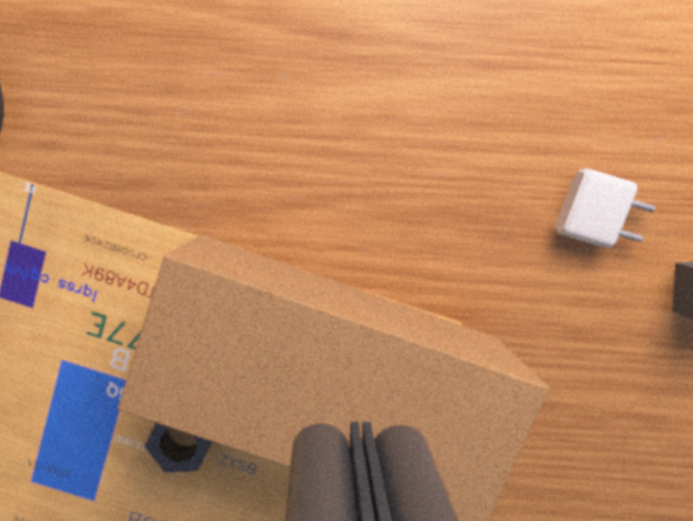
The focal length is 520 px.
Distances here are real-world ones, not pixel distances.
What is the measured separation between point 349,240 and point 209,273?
0.362ft

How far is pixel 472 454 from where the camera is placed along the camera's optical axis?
0.27 m

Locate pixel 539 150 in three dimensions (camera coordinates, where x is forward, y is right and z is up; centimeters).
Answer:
(32.6, 11.7, 6.7)

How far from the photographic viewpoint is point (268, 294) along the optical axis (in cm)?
24.8

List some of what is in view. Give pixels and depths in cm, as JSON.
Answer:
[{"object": "nut", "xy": [175, 451], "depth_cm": 33.6}, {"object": "box", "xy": [326, 362], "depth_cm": 25.5}, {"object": "charger", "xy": [598, 209], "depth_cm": 31.8}]

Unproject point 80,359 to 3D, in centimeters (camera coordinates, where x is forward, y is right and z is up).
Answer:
(33.2, -17.8, -6.6)

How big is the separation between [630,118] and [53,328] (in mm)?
387

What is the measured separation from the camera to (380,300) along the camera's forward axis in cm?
32.2

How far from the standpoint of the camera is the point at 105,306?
327 millimetres

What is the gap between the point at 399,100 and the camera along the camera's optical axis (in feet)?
1.04

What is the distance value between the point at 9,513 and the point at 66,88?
0.973 ft

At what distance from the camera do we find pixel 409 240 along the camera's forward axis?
332mm

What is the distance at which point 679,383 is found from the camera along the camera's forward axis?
357 millimetres

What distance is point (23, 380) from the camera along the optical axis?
33.2 centimetres

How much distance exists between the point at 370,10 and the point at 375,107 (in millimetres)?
55
